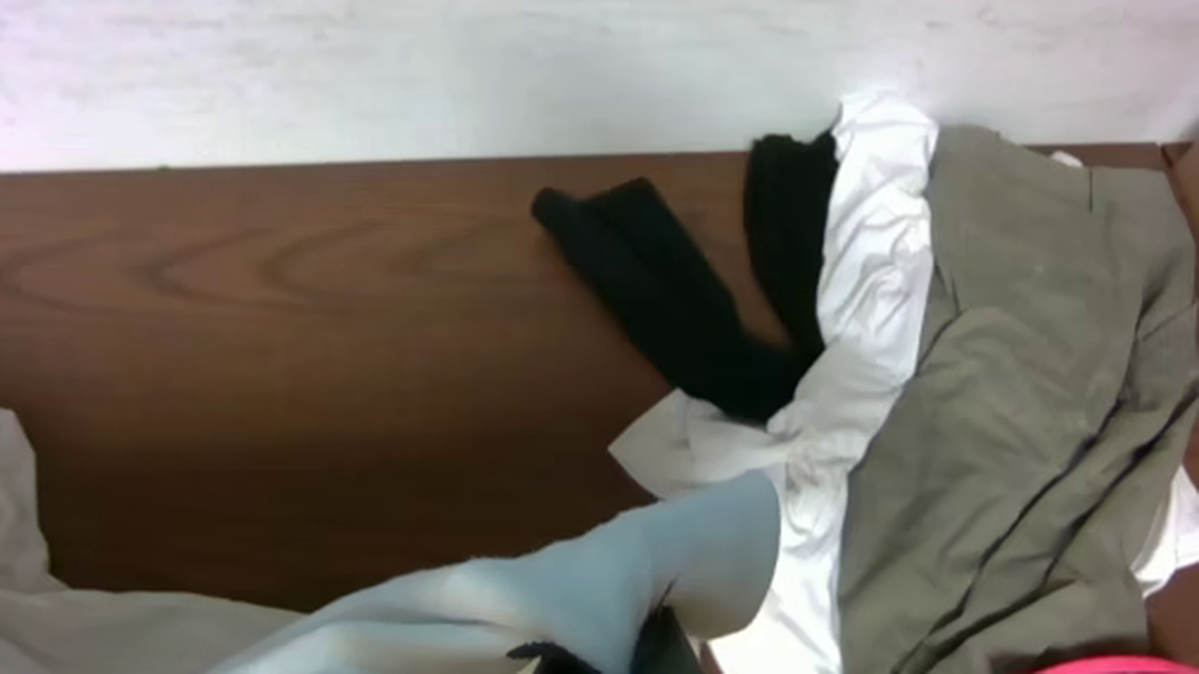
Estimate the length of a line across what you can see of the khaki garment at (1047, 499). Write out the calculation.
True size ≈ 18.5 cm
Edges: (865, 458), (1150, 523)
Size in the image = sqrt((1150 - 865)^2 + (523 - 458)^2) = 292 px
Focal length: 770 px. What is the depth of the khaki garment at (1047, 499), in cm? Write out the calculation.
Distance = focal length * true size / size in the image = 770 * 18.5 / 292 = 48.8 cm
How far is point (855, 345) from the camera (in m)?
0.56
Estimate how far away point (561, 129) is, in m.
0.64
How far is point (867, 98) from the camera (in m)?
0.63
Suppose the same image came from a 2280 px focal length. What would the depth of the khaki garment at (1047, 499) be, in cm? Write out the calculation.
Distance = focal length * true size / size in the image = 2280 * 18.5 / 292 = 144.5 cm
